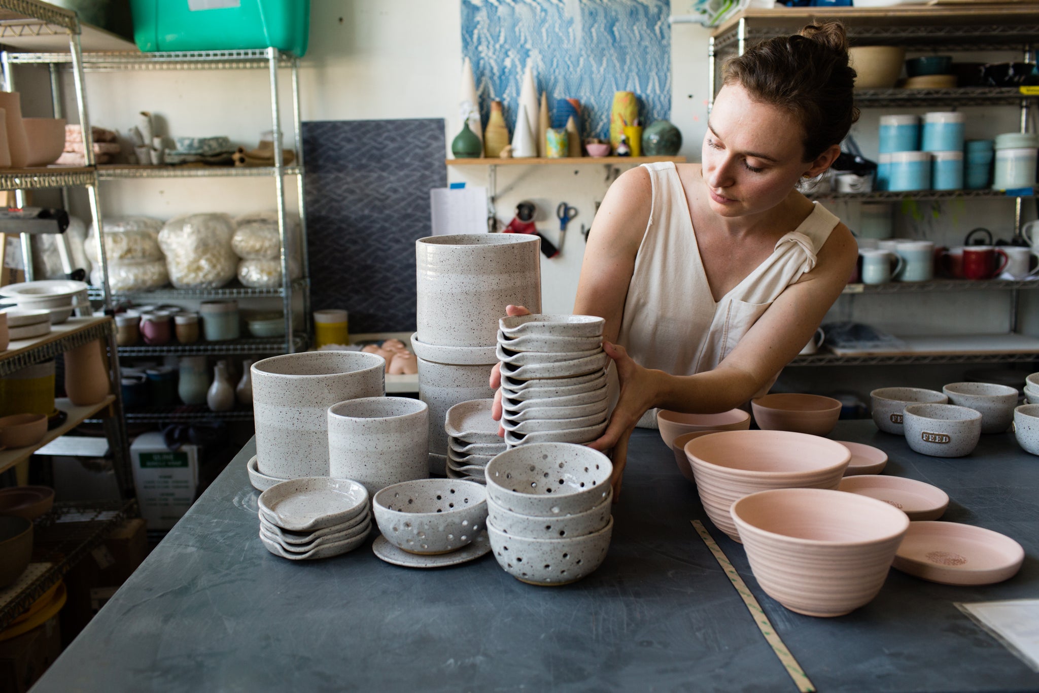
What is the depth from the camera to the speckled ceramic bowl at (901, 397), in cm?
177.6
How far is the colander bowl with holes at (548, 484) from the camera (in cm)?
119.4
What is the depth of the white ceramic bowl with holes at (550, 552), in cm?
107.6
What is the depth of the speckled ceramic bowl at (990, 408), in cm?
174.0
